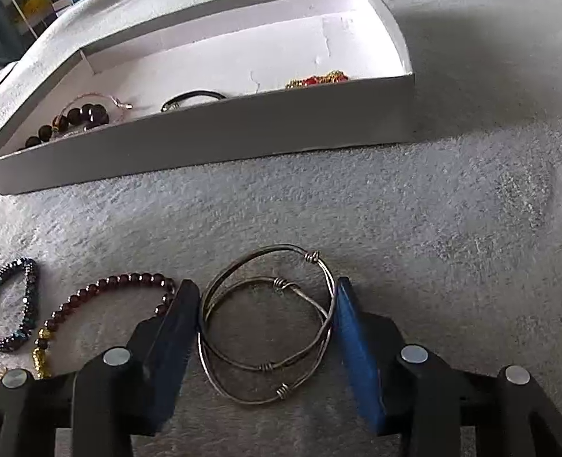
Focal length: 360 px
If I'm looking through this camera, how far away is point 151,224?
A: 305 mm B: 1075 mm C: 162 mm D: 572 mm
C: 162 mm
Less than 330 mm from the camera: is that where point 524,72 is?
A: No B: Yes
B: Yes
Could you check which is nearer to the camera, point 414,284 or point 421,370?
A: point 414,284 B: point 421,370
B: point 421,370
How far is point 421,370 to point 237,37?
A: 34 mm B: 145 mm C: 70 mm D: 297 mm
D: 297 mm
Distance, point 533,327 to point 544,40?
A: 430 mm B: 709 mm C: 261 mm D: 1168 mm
C: 261 mm
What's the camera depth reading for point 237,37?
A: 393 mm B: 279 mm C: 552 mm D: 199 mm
B: 279 mm
